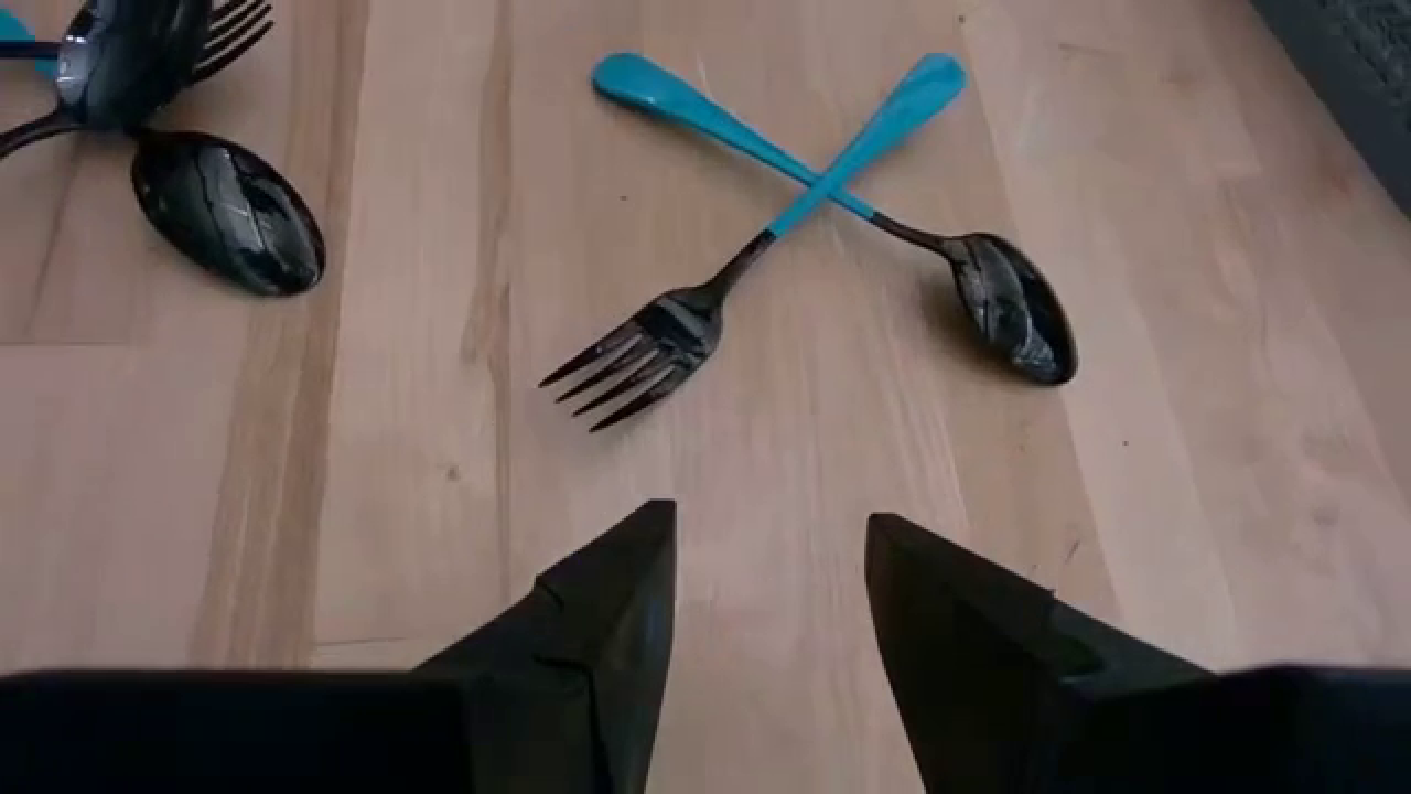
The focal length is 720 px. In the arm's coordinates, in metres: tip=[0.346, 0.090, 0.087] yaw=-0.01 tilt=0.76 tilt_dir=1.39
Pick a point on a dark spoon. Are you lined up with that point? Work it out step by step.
Dark spoon: at (135, 40)
Spot straight below the gripper: (690, 596)
Offset right in the picture ≈ -0.156 m
Offset up in the picture ≈ 0.133 m
Picture right, in the arm's axes = (cos(yaw), sin(yaw)) = (cos(-0.01), sin(-0.01)) = (1.000, -0.010)
Picture up, in the arm's axes = (-sin(yaw), cos(yaw)) = (0.010, 1.000)
Move = offset right × picture right + offset up × picture up = -0.156 × (1.000, -0.010) + 0.133 × (0.010, 1.000) = (-0.155, 0.135) m
New position = tip + move = (0.346, 0.090) + (-0.155, 0.135) = (0.191, 0.225) m
Distance to move = √((-0.155)² + 0.135²) = 0.206 m
Lined up (within 0.02 m)? 0.206 ≥ 0.02, so no
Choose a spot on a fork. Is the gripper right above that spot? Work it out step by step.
Fork: at (653, 351)
Spot straight below the gripper: (690, 596)
Offset right in the picture ≈ -0.014 m
Offset up in the picture ≈ 0.069 m
Picture right, in the arm's axes = (cos(yaw), sin(yaw)) = (cos(-0.01), sin(-0.01)) = (1.000, -0.010)
Picture up, in the arm's axes = (-sin(yaw), cos(yaw)) = (0.010, 1.000)
Move = offset right × picture right + offset up × picture up = -0.014 × (1.000, -0.010) + 0.069 × (0.010, 1.000) = (-0.013, 0.069) m
New position = tip + move = (0.346, 0.090) + (-0.013, 0.069) = (0.333, 0.159) m
Distance to move = √((-0.013)² + 0.069²) = 0.070 m
Lined up (within 0.02 m)? 0.070 ≥ 0.02, so no
